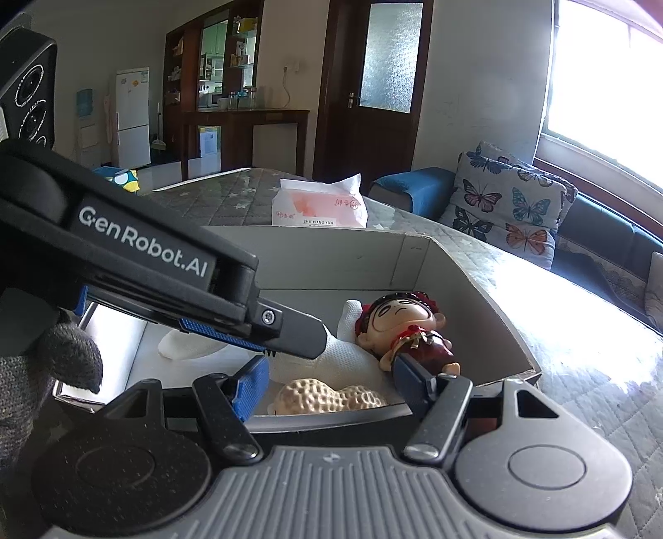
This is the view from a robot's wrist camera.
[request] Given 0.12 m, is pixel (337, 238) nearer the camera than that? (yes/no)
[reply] No.
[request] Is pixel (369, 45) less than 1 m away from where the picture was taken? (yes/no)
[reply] No.
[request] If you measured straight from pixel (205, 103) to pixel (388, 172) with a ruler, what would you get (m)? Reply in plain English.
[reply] Measured in 3D, the distance from pixel (205, 103) to pixel (388, 172) is 3.16 m.
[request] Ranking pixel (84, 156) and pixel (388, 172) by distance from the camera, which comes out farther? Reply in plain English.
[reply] Given pixel (84, 156) and pixel (388, 172), the farther one from the lens is pixel (84, 156).
